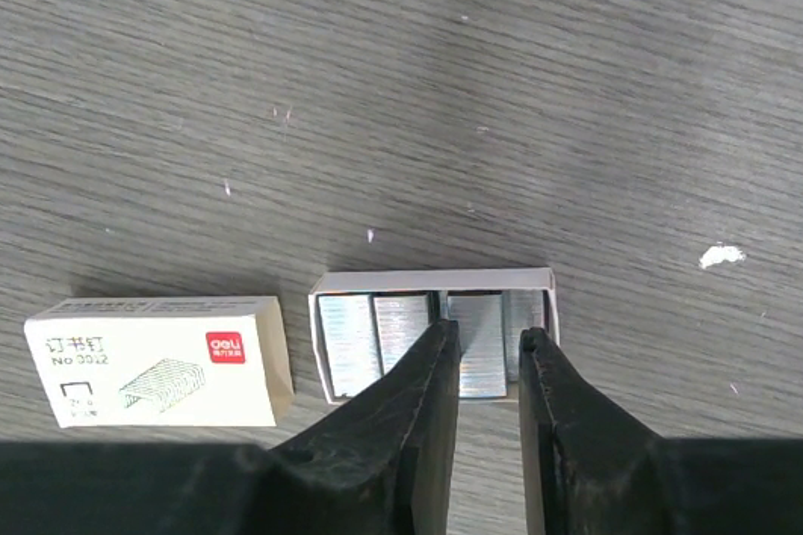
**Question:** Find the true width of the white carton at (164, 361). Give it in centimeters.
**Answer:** Roughly 3.1 cm

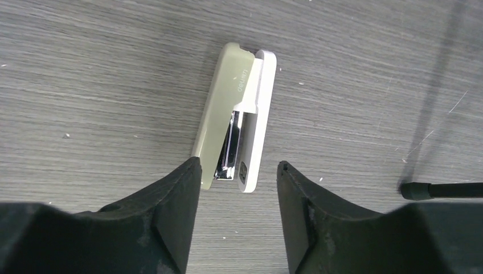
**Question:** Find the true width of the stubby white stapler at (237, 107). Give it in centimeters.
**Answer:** Roughly 4.7 cm

